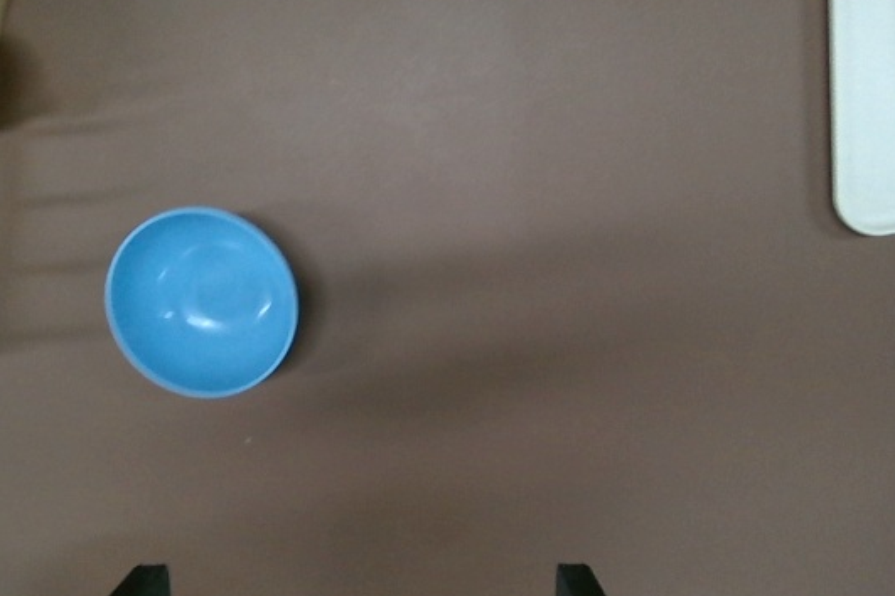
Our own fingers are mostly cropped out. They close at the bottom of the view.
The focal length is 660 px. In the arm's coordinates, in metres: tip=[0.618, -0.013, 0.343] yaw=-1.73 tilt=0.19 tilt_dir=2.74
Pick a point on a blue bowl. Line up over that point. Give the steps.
Blue bowl: pixel (201, 290)
Where the gripper would land: (413, 290)
Gap right in the picture ≈ -0.158 m
Gap up in the picture ≈ 0.006 m
Picture right, in the arm's axes = (cos(yaw), sin(yaw)) = (cos(-1.73), sin(-1.73)) = (-0.159, -0.987)
Picture up, in the arm's axes = (-sin(yaw), cos(yaw)) = (0.987, -0.159)
Move = gap right × picture right + gap up × picture up = -0.158 × (-0.159, -0.987) + 0.006 × (0.987, -0.159) = (0.031, 0.155) m
Target = tip + move = (0.618, -0.013) + (0.031, 0.155) = (0.649, 0.142) m
Distance to move = √(0.031² + 0.155²) = 0.158 m
Lined up to begin with (within 0.02 m)? 0.158 ≥ 0.02, so no
